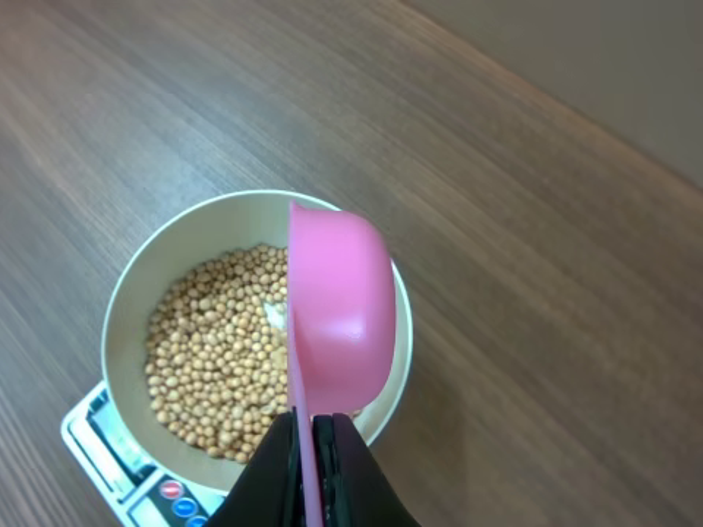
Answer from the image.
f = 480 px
Q1. How far away does the surface at (x=579, y=441) sit from the point where this was shot in centimetres? No need to be exact. Answer in a sentence.
A1. That's 33cm.

Q2. How far away does the surface at (x=218, y=259) sit from the point where this was shot in centimetres? No need to be exact. Answer in a sentence.
A2. That's 31cm.

Q3. How far away does the surface at (x=321, y=169) sit from the point where this was shot in centimetres? No need to be exact. Answer in a sentence.
A3. That's 41cm.

Q4. How far away does the surface at (x=15, y=27) sit from the point where this was shot in centimetres? No need to be exact. Answer in a sentence.
A4. That's 47cm.

Q5. How far away does the surface at (x=435, y=182) sit from the point where this was shot in centimetres? No need to be exact. Answer in a sentence.
A5. That's 41cm.

Q6. How far away does the surface at (x=659, y=246) sit from the point where this was shot in centimetres? No need to be exact. Answer in a sentence.
A6. That's 39cm.

